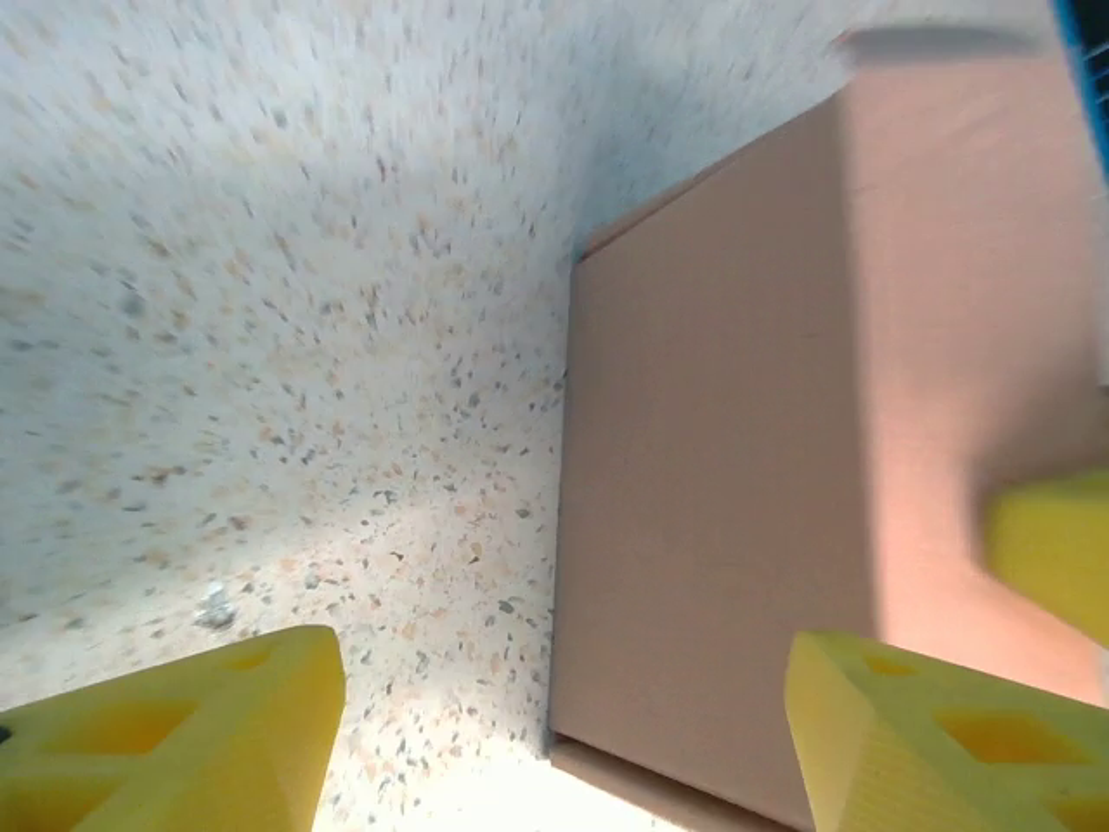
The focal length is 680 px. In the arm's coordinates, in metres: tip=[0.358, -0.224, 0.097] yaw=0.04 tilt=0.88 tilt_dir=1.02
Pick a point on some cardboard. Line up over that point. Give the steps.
Cardboard: pixel (834, 342)
Where the gripper would land: (364, 619)
Gap right in the picture ≈ 0.053 m
Gap up in the picture ≈ 0.054 m
Picture right, in the arm's axes = (cos(yaw), sin(yaw)) = (cos(0.04), sin(0.04)) = (0.999, 0.040)
Picture up, in the arm's axes = (-sin(yaw), cos(yaw)) = (-0.040, 0.999)
Move = gap right × picture right + gap up × picture up = 0.053 × (0.999, 0.040) + 0.054 × (-0.040, 0.999) = (0.051, 0.056) m
New position = tip + move = (0.358, -0.224) + (0.051, 0.056) = (0.409, -0.168) m
Distance to move = √(0.051² + 0.056²) = 0.076 m
Lined up already (within 0.02 m)? 0.076 ≥ 0.02, so no
